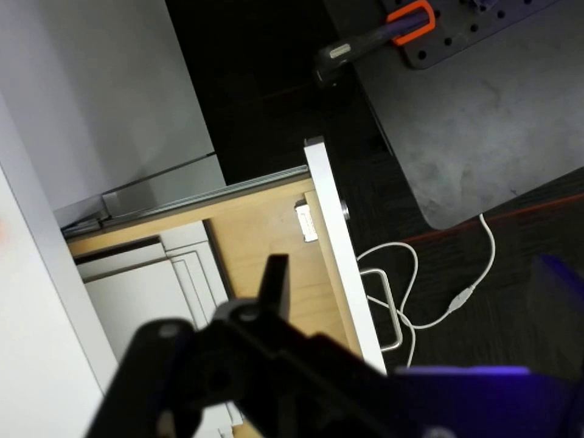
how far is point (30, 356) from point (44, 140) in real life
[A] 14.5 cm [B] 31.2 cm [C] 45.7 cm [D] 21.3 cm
[D]

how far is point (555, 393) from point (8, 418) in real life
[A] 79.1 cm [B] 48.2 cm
[B]

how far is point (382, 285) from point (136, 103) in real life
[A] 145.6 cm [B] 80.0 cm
[B]

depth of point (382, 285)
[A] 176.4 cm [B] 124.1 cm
[B]

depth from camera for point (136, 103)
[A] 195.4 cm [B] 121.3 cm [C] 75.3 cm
[C]

